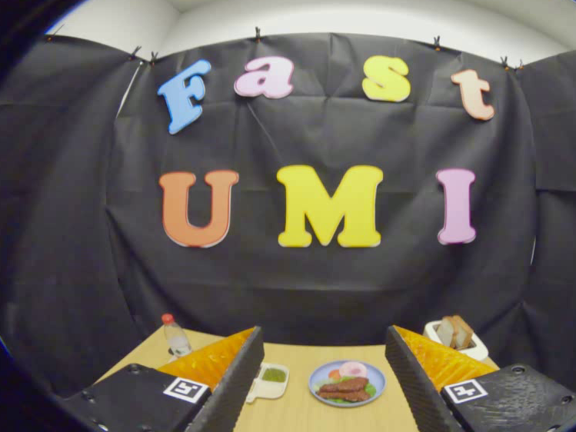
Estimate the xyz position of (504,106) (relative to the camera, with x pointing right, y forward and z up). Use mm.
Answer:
(903, 654, 578)

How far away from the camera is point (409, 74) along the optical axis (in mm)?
760

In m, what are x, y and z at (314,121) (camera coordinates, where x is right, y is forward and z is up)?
(0.080, 0.814, 0.381)

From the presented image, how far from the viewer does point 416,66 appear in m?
0.753

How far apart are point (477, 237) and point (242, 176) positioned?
91.4 cm

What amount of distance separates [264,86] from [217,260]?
771mm

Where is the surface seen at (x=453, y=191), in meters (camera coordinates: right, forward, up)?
(0.584, 0.742, 0.106)

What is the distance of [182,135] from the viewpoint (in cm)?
88.7

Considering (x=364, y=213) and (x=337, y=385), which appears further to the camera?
(x=364, y=213)

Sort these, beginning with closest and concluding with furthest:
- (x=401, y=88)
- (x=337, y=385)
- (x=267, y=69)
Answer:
(x=337, y=385)
(x=401, y=88)
(x=267, y=69)

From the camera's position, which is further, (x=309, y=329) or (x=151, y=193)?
(x=151, y=193)

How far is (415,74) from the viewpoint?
2.480ft

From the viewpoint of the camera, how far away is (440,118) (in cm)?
73.8

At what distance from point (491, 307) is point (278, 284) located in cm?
90.6

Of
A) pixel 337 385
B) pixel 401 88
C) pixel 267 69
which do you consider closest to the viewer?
pixel 337 385

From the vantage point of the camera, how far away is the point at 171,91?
90.2cm

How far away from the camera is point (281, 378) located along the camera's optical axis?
53.4 centimetres

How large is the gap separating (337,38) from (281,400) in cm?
147.5

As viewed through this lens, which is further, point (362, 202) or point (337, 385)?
point (362, 202)

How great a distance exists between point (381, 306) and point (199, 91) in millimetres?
1230

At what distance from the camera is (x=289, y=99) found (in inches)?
32.33

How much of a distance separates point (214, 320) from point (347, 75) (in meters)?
1.216

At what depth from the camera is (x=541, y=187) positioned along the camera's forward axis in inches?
23.39
